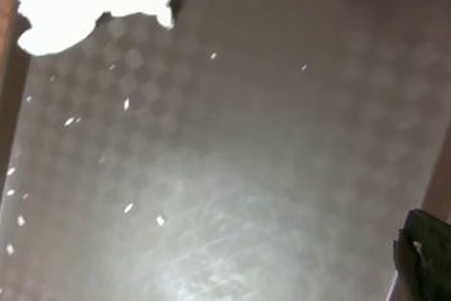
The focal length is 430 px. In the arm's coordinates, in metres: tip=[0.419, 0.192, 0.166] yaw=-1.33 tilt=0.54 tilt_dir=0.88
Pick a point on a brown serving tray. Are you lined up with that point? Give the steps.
Brown serving tray: pixel (300, 127)
Going straight down, the gripper lands at: (279, 154)
Gap right in the picture ≈ 0.012 m
Gap up in the picture ≈ 0.017 m
Picture right, in the arm's axes = (cos(yaw), sin(yaw)) = (cos(-1.33), sin(-1.33)) = (0.238, -0.971)
Picture up, in the arm's axes = (-sin(yaw), cos(yaw)) = (0.971, 0.238)
Move = gap right * picture right + gap up * picture up = 0.012 * (0.238, -0.971) + 0.017 * (0.971, 0.238) = (0.019, -0.008) m
Goal = tip + move = (0.419, 0.192) + (0.019, -0.008) = (0.438, 0.184) m
Length of the move = sqrt(0.019^2 + (-0.008)^2) = 0.021 m
Lined up (within 0.02 m)? 0.021 >= 0.02, so no
